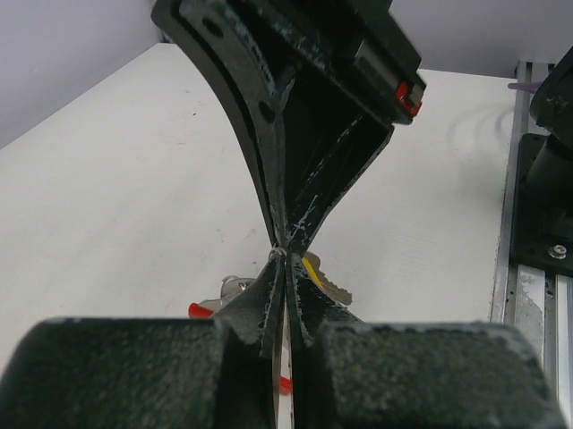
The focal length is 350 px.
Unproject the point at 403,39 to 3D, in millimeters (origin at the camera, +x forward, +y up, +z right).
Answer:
(132, 68, 44)

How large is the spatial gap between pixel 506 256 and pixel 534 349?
87 millimetres

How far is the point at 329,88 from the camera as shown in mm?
139

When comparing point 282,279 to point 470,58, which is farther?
point 470,58

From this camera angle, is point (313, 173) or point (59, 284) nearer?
point (313, 173)

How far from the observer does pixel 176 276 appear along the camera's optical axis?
353 millimetres

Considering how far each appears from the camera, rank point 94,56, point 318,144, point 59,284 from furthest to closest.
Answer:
point 94,56 → point 59,284 → point 318,144

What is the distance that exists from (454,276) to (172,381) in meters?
0.335

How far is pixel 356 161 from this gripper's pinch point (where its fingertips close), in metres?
0.059

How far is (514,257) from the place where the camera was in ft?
1.066

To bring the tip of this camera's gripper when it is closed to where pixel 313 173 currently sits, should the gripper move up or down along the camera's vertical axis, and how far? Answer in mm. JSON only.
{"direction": "up", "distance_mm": 38}

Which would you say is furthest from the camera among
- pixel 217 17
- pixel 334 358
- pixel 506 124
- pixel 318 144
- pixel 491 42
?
pixel 491 42

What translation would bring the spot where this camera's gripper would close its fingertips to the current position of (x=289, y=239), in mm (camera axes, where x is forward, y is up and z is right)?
(21, 7, 1)

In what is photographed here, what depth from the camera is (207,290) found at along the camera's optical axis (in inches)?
13.32

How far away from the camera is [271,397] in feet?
0.207

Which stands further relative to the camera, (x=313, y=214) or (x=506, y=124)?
(x=506, y=124)

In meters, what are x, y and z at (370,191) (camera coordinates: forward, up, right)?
(0.402, 0.030, 0.095)

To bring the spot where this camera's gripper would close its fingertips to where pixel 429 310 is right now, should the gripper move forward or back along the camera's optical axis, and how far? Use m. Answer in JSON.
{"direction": "forward", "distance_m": 0.152}

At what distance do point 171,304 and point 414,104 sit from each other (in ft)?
0.914

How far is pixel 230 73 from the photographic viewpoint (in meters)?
0.124

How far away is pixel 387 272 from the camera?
331mm

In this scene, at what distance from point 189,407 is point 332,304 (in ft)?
0.213

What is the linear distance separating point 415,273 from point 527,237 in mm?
116

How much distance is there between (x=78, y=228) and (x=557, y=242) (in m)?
0.509

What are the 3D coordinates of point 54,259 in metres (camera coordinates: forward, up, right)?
(0.386, -0.046, -0.258)

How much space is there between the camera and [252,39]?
109 millimetres

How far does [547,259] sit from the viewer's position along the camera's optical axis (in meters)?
0.315
